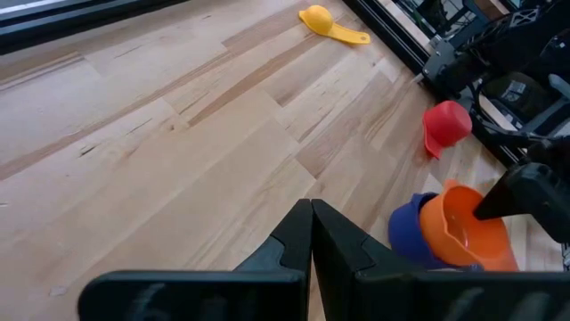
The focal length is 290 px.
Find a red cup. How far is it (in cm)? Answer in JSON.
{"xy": [446, 119], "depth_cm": 47.6}
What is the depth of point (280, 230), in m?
0.08
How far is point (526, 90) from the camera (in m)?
1.65
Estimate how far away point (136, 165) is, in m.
0.25
